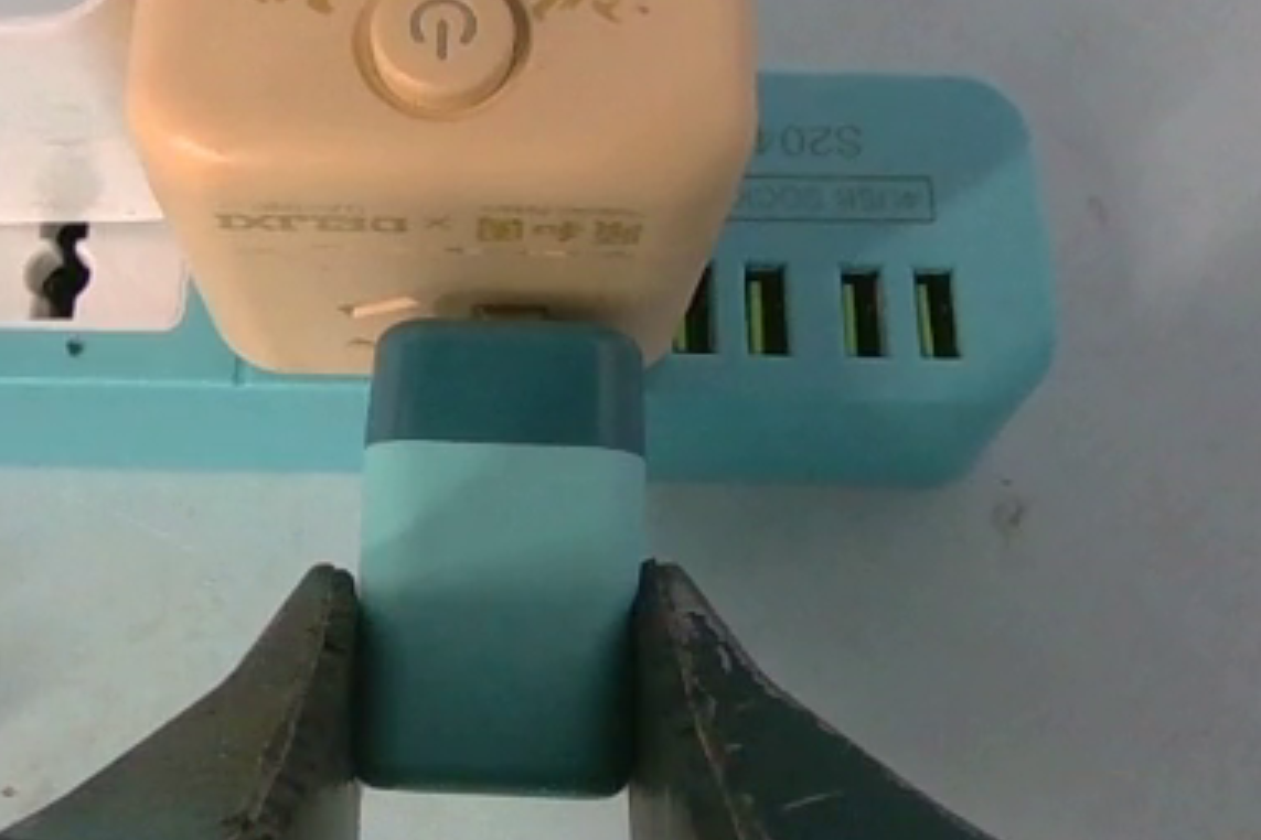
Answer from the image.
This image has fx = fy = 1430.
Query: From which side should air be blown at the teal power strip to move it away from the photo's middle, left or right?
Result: Left
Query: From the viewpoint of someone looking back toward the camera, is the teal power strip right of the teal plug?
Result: No
